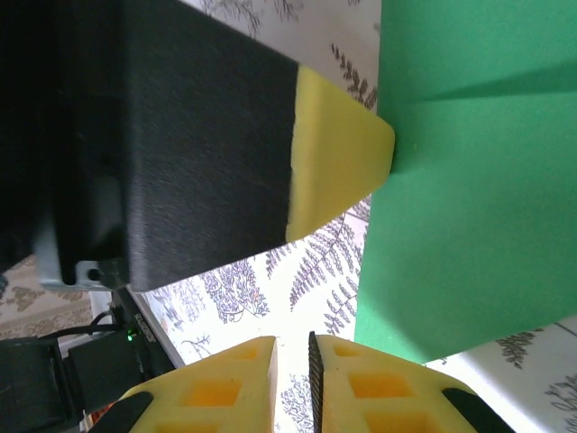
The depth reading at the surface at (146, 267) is 7 cm.
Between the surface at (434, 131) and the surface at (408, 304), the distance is 5 cm.
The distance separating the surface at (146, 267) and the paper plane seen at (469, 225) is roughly 7 cm.
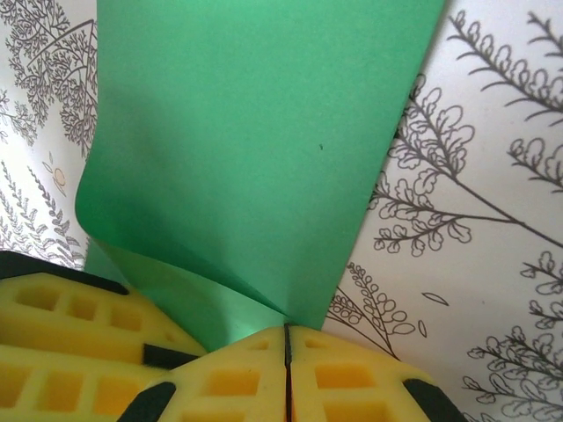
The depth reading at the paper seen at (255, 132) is 8 cm.
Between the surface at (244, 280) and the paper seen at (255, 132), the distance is 4 cm.
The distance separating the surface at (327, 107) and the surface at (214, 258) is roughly 6 cm.
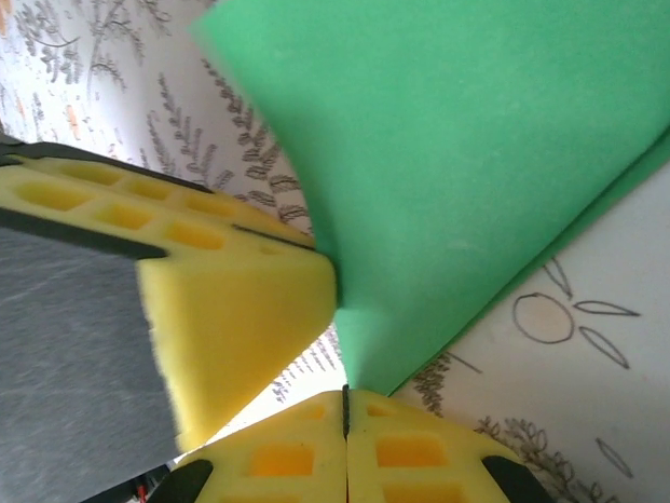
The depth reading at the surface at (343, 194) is 8 cm.
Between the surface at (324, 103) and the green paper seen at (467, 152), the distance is 3 cm.
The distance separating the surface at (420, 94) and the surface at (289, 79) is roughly 3 cm.
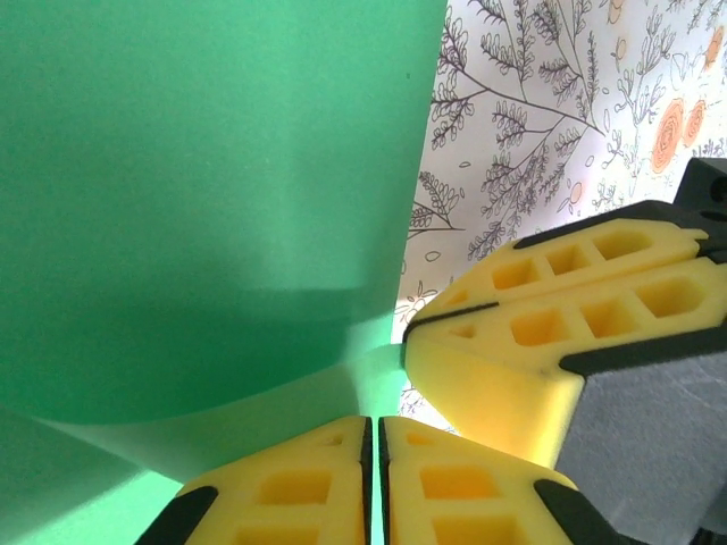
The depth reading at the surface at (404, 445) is 7 cm.
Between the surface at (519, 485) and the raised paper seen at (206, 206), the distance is 7 cm.
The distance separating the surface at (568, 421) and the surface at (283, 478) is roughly 5 cm.
